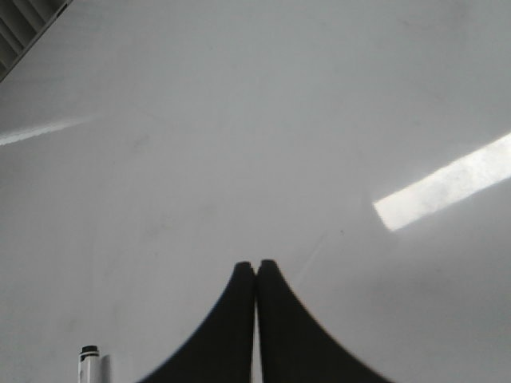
> Would the tool's pointing direction hit within 40 mm of the board at (240, 120)?
yes
> How far is the board at (240, 120) in front of your fingers, counting only the gripper's forward direction?
~276 mm
